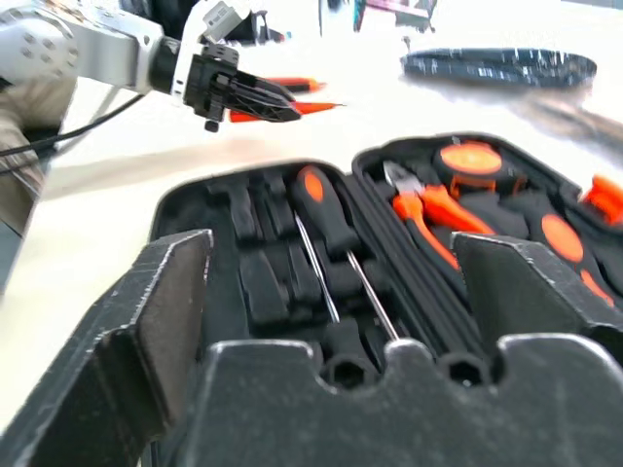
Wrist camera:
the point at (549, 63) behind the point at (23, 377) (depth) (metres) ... 0.226
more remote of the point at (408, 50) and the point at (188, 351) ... point at (408, 50)
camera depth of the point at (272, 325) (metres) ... 0.207
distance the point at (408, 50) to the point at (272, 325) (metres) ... 0.571
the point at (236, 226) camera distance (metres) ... 0.263
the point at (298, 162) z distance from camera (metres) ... 0.306
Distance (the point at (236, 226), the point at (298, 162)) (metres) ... 0.079
